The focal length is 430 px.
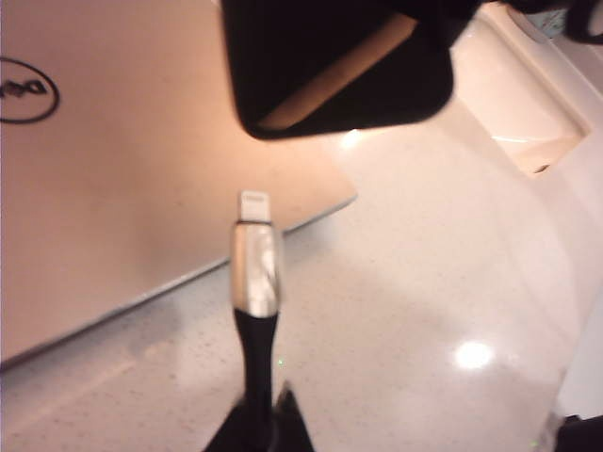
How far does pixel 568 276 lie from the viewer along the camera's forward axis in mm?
432

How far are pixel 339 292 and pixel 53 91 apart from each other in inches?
7.16

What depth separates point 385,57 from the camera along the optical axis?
0.490 feet

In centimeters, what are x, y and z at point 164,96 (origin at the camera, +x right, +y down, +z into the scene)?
(-8.1, -7.3, 23.8)

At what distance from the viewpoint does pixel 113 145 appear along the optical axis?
0.204 meters

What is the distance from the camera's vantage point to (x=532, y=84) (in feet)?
2.614

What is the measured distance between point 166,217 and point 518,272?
0.316 meters

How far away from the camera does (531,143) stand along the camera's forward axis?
633mm

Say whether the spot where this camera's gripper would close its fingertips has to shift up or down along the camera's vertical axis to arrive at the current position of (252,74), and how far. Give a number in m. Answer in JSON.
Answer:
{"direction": "up", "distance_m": 0.089}

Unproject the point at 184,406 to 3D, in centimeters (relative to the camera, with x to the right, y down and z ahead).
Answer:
(-5.2, 7.5, 17.9)

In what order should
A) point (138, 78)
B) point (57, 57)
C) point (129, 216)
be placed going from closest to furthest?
point (129, 216), point (57, 57), point (138, 78)

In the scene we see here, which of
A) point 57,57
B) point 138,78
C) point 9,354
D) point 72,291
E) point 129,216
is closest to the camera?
point 9,354

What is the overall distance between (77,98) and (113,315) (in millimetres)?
110

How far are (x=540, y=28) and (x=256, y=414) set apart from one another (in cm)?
113.1

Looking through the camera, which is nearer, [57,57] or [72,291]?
[72,291]

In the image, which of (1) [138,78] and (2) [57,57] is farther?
(1) [138,78]

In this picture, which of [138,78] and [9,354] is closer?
[9,354]

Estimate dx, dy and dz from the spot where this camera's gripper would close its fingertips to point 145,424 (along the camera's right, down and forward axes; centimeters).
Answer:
(-5.5, 3.9, 7.4)

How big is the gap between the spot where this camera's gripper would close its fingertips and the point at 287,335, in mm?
130

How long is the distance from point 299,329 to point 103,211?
113 mm

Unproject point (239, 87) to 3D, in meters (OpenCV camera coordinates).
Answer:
(-0.023, -0.046, 0.141)

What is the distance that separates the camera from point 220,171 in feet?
0.757

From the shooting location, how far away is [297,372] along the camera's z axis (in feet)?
0.707

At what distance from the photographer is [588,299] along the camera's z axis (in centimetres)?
42.9

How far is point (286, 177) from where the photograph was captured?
0.840 ft

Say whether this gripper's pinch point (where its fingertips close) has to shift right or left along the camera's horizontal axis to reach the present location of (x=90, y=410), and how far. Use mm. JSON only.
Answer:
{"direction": "left", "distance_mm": 73}

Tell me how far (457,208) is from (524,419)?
0.577 feet
